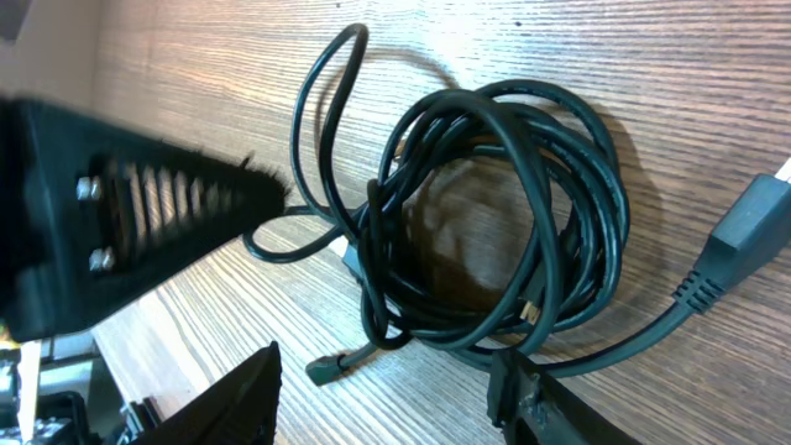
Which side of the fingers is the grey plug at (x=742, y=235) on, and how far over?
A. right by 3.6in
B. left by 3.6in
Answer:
A
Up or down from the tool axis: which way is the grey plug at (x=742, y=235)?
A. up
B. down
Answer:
A
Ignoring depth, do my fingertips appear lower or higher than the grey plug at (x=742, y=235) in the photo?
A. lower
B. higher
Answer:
A
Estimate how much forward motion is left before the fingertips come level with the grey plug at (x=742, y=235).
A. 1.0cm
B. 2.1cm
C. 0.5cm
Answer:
B
